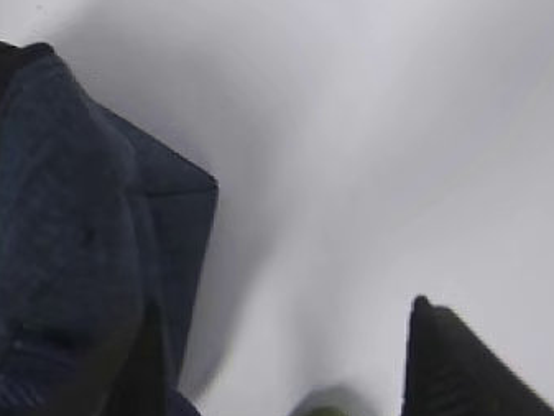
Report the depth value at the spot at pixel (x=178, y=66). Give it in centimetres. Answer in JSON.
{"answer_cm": 38.0}
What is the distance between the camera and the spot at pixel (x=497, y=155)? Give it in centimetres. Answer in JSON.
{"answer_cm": 36.0}
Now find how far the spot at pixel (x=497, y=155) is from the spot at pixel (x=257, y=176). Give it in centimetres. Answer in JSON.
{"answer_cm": 10.8}
